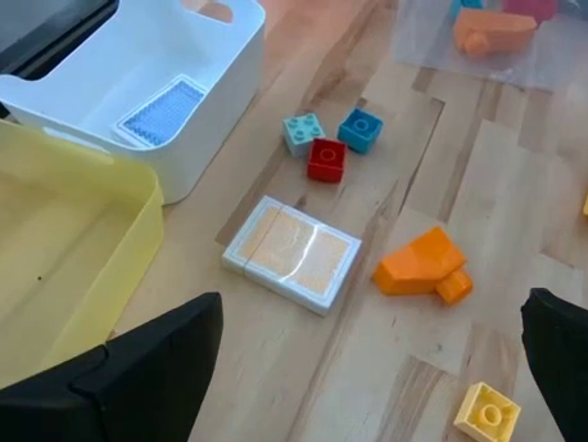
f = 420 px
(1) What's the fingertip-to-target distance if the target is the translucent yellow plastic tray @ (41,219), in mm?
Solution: Distance is 326 millimetres.
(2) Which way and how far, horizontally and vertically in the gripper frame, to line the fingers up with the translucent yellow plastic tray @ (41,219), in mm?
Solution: Move 242 millimetres to the left and 44 millimetres down.
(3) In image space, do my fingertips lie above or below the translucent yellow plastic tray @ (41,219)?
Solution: In the photo, the fingertips are below the translucent yellow plastic tray @ (41,219).
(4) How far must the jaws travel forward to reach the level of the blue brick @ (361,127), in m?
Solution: Approx. 0.318 metres.
